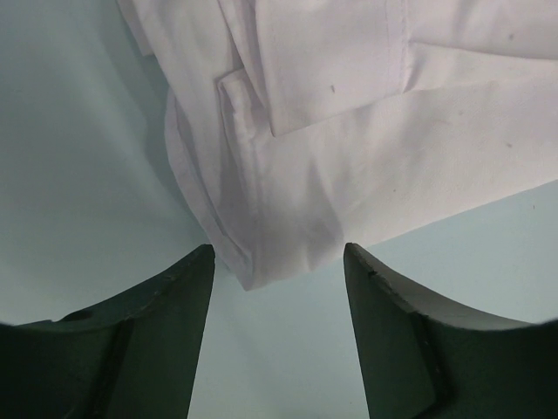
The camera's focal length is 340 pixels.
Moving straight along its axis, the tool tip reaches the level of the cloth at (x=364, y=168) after 2.2 cm.
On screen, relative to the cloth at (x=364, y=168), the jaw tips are lower.
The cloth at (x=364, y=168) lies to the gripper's right.
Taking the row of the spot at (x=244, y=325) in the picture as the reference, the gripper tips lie above it.
